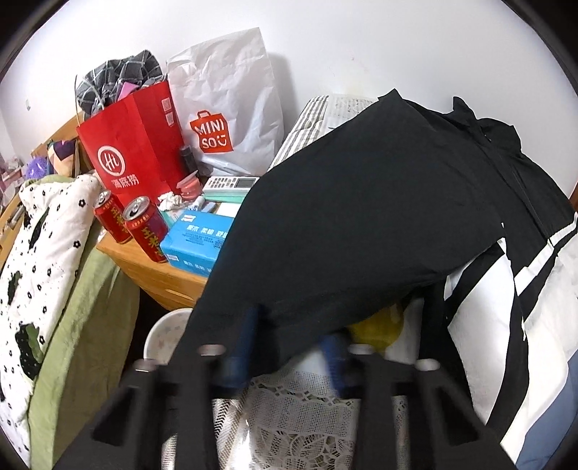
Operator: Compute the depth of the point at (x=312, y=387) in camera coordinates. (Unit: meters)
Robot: It's about 0.091 meters away.
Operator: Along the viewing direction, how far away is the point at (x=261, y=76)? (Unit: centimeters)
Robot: 33.1 centimeters.
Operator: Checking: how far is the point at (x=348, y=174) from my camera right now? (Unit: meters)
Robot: Estimated at 0.166 meters.
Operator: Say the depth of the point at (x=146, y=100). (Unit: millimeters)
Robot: Roughly 290 millimeters from the viewpoint.
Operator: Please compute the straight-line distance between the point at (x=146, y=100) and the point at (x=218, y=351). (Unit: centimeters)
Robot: 45.7 centimeters
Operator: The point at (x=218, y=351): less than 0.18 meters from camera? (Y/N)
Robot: Y
